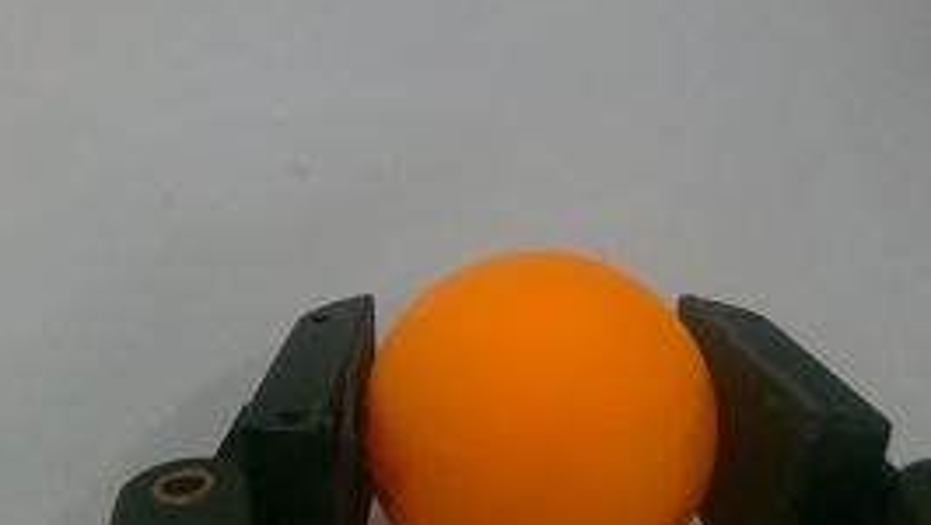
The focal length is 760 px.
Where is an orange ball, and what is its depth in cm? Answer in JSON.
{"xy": [537, 393], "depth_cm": 7.0}
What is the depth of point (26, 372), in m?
0.124
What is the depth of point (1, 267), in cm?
13.4
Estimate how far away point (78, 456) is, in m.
0.117
